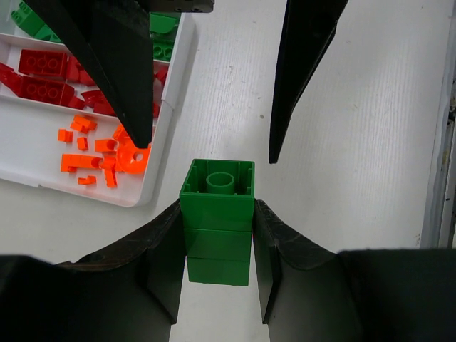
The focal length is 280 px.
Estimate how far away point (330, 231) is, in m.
0.334
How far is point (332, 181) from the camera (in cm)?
33.9
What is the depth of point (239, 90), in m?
0.363
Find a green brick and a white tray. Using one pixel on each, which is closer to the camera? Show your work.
Green brick: at (208, 271), depth ≈ 14.3 cm
White tray: at (30, 149), depth ≈ 38.7 cm
Compare the depths: 14.3 < 38.7
Closer: green brick
